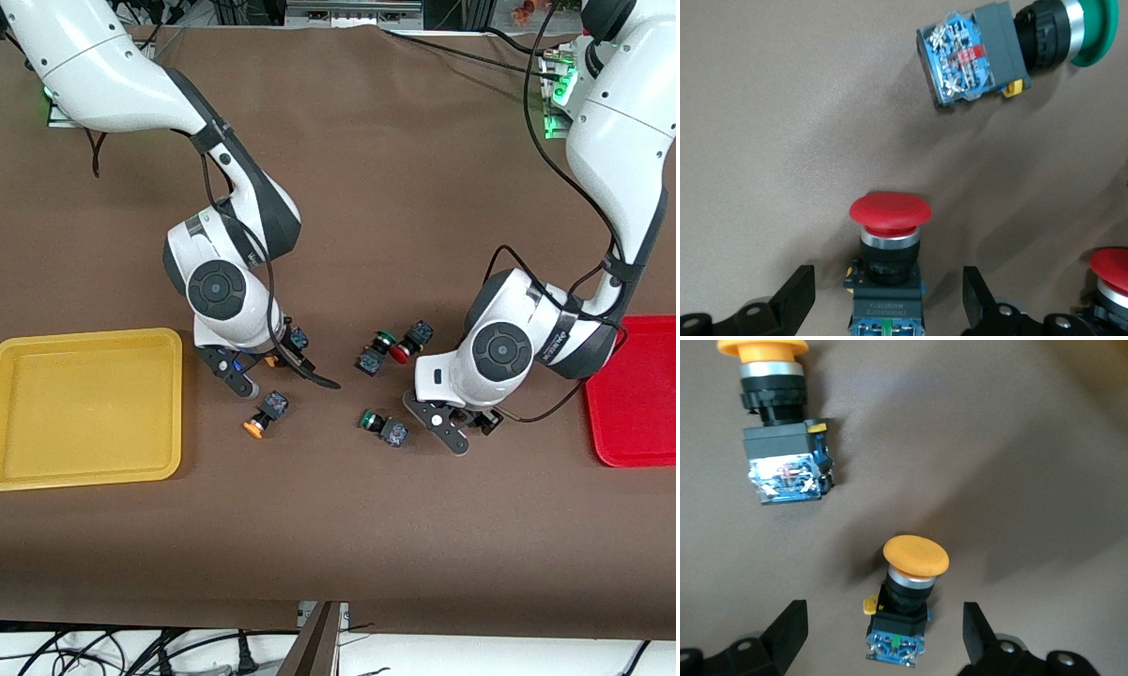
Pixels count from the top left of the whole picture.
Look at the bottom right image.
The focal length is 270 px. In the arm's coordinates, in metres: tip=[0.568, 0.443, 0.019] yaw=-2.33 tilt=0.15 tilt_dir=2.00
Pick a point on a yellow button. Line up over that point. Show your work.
Yellow button: at (903, 602)
Where the gripper would land: (888, 607)
Offset right in the image ≈ 0.010 m
Offset up in the image ≈ 0.008 m
Image right, in the arm's axes = (cos(yaw), sin(yaw)) = (cos(-2.33), sin(-2.33)) = (-0.688, -0.725)
Image up, in the arm's axes = (-sin(yaw), cos(yaw)) = (0.725, -0.688)
Move = offset right × image right + offset up × image up = 0.010 × (-0.688, -0.725) + 0.008 × (0.725, -0.688) = (-0.001, -0.013) m
Goal = tip + move = (0.568, 0.443) + (-0.001, -0.013) = (0.567, 0.430) m
Distance to move = √((-0.001)² + (-0.013)²) = 0.013 m
Lined up to begin with (within 0.02 m)? 0.013 < 0.02, so yes
